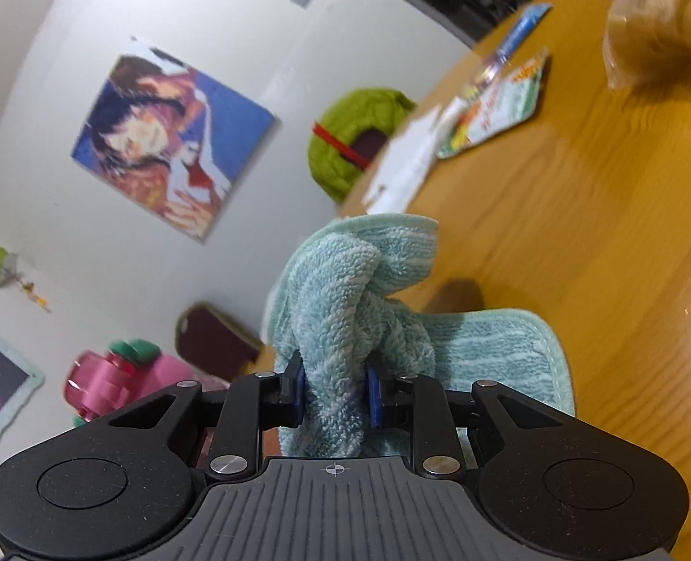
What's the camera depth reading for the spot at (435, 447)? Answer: Depth: 64mm.
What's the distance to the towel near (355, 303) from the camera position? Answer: About 126mm from the camera.
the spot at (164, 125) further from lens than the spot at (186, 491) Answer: Yes.
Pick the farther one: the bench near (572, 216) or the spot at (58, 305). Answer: The spot at (58, 305) is further away.
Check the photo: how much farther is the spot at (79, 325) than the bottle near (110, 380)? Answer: 1395mm more distance.
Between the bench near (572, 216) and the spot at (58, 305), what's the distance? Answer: Approximately 2179mm.
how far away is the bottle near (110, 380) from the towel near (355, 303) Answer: I get 131mm.
